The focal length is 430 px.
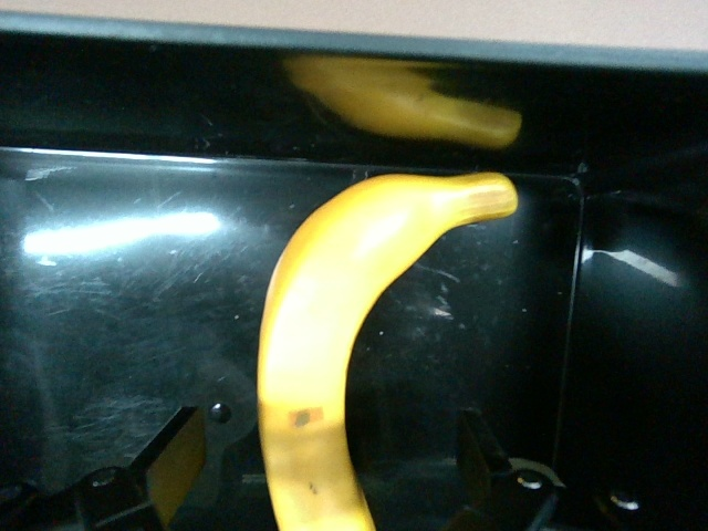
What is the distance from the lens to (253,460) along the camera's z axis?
0.188 metres

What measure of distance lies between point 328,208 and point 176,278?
0.251ft

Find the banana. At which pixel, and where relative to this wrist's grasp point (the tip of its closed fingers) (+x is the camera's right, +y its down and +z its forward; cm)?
(333, 332), offset (0.2, -4.1, -2.1)

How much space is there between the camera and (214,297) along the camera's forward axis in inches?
7.10

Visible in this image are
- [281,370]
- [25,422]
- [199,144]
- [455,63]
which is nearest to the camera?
[455,63]

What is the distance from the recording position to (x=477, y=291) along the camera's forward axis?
180mm

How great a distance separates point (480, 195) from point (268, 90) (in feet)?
0.267

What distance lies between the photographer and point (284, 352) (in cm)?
14.1

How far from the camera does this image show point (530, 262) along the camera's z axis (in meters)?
0.180

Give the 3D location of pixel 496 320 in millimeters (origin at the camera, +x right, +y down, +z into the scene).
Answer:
(59, 21, 182)

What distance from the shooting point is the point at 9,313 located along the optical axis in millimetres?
181

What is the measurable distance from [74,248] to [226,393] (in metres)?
0.088

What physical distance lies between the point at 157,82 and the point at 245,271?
91mm

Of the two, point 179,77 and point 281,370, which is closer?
point 179,77

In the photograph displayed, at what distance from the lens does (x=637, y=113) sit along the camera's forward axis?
106 mm

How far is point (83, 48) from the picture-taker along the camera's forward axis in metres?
0.083

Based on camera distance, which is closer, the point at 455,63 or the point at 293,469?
the point at 455,63

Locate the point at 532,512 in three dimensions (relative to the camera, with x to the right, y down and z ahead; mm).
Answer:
(38, 53, 93)
